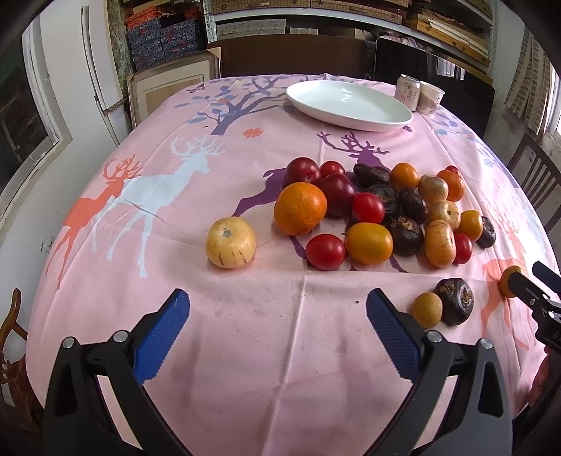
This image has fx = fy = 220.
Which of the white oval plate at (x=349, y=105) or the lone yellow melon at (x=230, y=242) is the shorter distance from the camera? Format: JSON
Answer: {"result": "lone yellow melon"}
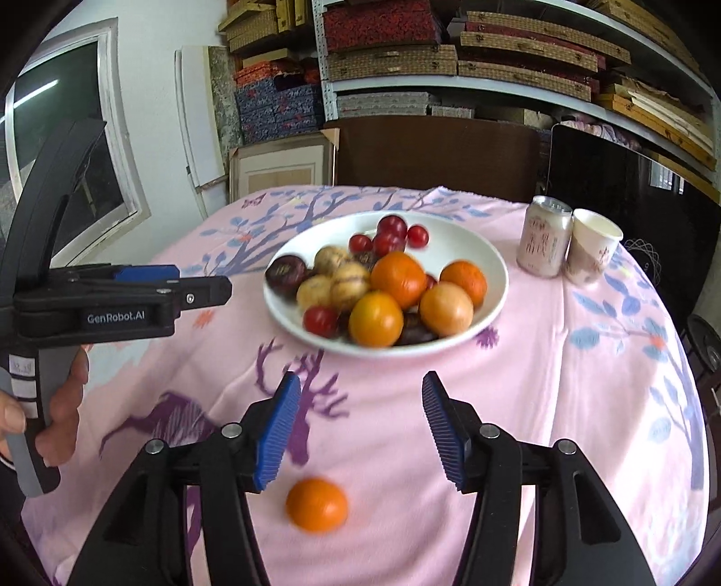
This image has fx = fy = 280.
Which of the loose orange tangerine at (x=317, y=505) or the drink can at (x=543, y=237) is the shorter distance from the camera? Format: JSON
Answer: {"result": "loose orange tangerine"}
